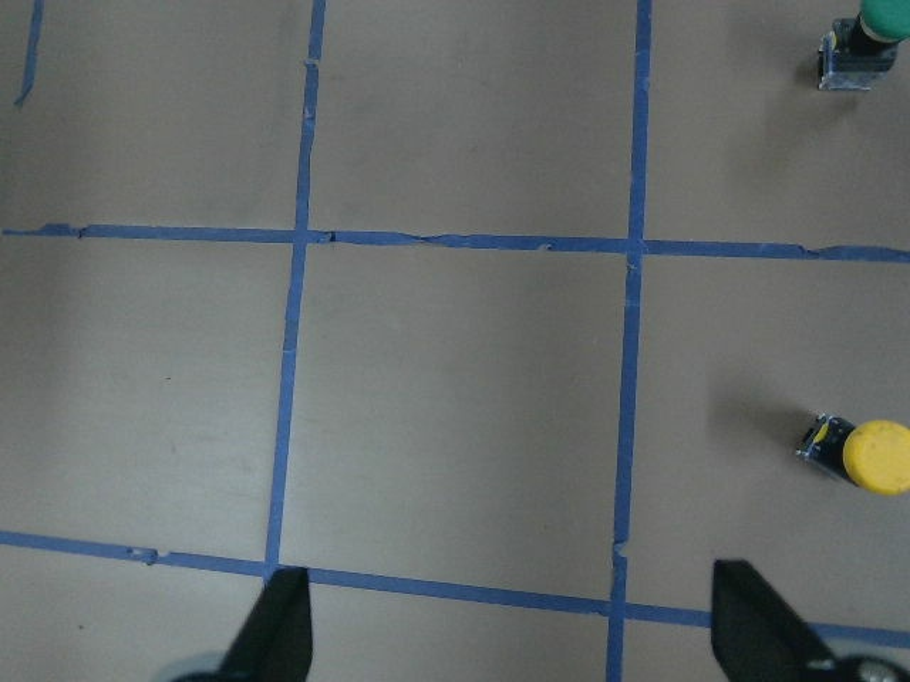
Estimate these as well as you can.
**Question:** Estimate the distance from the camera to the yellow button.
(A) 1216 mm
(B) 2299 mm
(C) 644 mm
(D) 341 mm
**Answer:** D

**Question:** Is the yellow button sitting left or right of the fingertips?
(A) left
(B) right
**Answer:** B

